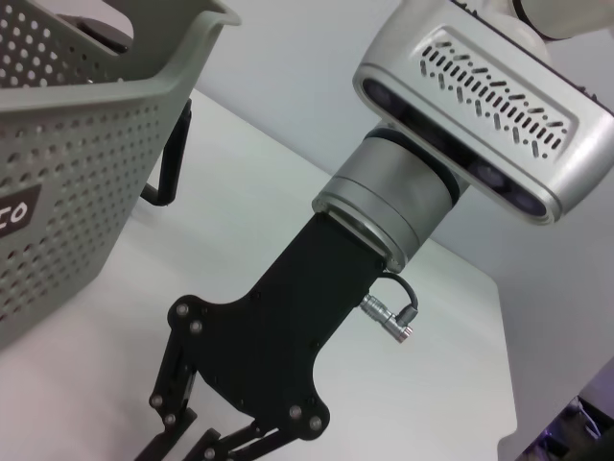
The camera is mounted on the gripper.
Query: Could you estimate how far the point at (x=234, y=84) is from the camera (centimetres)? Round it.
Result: roughly 91 cm
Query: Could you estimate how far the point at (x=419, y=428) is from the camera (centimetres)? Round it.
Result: roughly 43 cm
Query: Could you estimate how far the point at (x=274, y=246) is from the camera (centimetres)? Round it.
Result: roughly 57 cm
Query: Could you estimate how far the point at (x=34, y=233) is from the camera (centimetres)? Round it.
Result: roughly 25 cm
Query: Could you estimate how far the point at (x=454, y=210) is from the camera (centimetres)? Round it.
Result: roughly 85 cm
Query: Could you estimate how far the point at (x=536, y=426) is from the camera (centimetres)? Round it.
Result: roughly 91 cm
